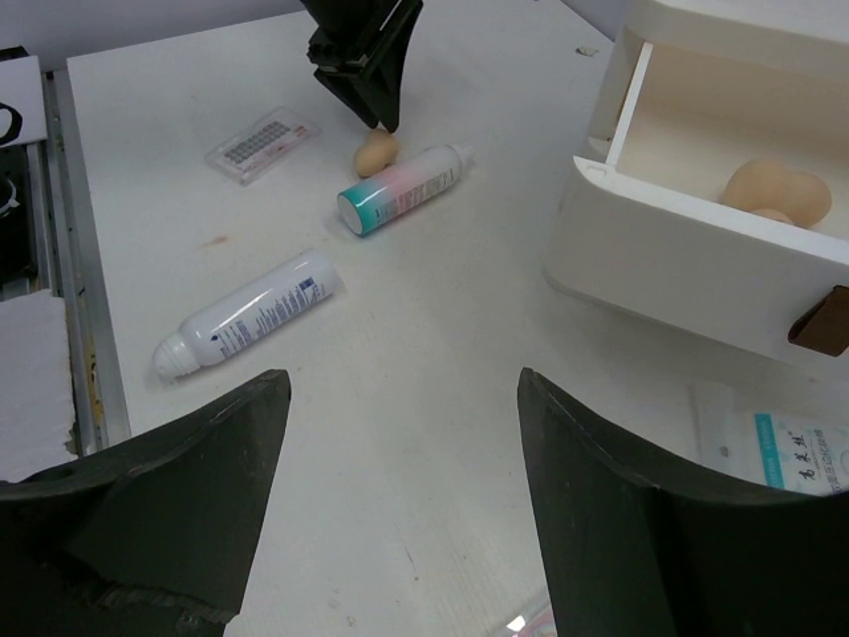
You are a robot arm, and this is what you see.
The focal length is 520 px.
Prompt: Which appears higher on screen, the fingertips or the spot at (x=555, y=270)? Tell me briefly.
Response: In the picture, the spot at (x=555, y=270) appears higher than the fingertips.

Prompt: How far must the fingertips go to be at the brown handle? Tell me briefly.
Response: Distance is 20.9 cm.

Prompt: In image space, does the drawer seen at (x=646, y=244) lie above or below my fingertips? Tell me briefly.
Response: The drawer seen at (x=646, y=244) appears above the fingertips in the camera image.

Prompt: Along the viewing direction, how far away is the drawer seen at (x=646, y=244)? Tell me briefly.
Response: Close to 25.1 cm.

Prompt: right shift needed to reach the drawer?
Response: yes

